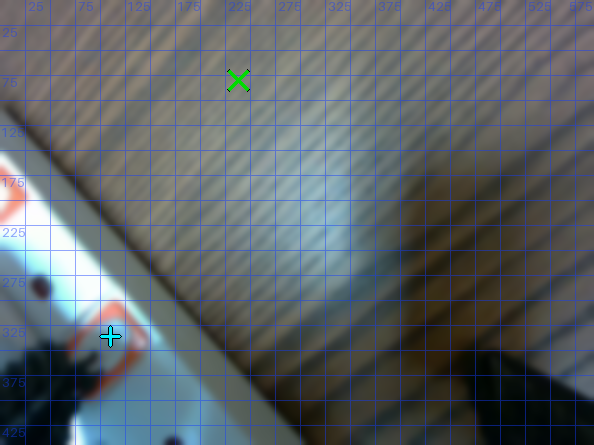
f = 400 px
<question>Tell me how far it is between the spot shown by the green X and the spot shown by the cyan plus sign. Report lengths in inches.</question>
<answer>~3.1 inches</answer>
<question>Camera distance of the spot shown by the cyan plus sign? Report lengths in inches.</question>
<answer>~4.0 inches</answer>
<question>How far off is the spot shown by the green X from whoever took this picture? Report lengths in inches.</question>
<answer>~4.6 inches</answer>
